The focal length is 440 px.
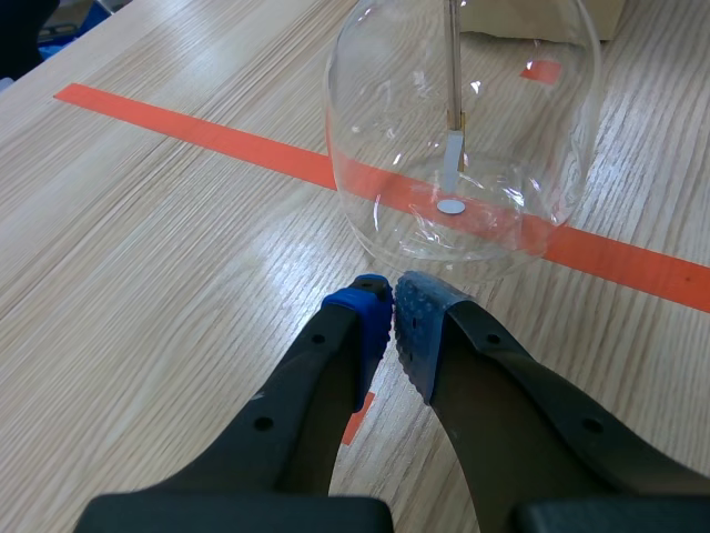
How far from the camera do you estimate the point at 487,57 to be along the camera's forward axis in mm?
253

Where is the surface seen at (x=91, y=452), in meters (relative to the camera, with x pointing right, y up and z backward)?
(-0.104, -0.069, -0.168)

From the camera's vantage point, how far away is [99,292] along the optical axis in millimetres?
211

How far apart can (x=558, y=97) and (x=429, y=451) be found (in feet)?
0.621

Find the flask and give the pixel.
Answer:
[460, 133]

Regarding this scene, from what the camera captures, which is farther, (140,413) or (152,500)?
(140,413)

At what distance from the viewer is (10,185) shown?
0.273 m

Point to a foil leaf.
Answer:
[452,167]

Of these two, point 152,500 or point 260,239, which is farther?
point 260,239

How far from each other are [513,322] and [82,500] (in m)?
0.171

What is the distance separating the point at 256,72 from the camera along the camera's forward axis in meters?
0.290

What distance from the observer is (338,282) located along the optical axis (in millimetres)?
188

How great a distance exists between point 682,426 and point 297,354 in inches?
5.00

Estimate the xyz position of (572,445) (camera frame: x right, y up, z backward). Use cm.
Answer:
(3.1, -2.5, -6.2)

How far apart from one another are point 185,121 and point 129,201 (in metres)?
0.067

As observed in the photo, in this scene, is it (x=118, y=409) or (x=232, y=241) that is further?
(x=232, y=241)

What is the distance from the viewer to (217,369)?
0.579 feet

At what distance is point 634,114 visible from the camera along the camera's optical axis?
0.686ft

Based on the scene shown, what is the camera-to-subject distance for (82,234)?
0.236 m
